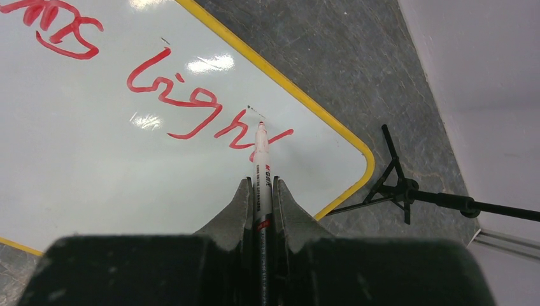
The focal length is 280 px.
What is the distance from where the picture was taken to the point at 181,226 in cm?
24.3

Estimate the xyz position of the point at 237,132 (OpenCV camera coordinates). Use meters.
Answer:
(-0.022, -0.015, 0.193)

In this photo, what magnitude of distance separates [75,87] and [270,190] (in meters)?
0.148

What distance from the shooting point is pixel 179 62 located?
16.7 centimetres

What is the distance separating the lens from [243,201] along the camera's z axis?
0.342 feet

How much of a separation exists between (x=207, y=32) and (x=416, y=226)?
52.2 centimetres

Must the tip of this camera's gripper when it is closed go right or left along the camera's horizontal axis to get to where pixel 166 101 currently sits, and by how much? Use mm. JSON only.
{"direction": "left", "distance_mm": 65}

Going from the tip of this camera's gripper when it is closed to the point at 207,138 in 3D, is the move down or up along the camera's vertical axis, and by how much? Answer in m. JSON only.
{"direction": "up", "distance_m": 0.028}

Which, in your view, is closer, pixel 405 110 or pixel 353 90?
pixel 353 90

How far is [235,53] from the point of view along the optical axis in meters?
0.164

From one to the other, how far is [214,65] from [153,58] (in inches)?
1.45

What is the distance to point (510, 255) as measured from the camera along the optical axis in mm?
566

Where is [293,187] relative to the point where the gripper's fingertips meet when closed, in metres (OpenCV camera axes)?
(0.022, 0.010, 0.072)

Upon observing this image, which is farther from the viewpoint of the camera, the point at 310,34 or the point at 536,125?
the point at 536,125

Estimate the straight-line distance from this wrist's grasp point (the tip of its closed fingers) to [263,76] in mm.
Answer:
69

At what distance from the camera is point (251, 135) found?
0.195 metres

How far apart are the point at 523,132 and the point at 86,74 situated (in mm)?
619

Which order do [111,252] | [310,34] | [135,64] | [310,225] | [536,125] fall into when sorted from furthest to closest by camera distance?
[536,125] > [310,34] > [135,64] > [310,225] > [111,252]

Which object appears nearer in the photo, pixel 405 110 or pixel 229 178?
pixel 229 178

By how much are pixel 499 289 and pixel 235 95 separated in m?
0.640

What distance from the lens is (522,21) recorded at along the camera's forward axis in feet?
1.290

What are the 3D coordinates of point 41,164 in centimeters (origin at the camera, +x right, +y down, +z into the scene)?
(-17.2, 0.8, 20.6)

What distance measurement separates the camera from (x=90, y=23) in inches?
6.07

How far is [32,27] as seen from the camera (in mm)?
155

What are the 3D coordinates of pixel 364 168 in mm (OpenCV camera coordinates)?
(74, 11, 214)

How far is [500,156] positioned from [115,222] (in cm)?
63.4

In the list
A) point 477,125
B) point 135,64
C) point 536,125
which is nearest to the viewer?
point 135,64
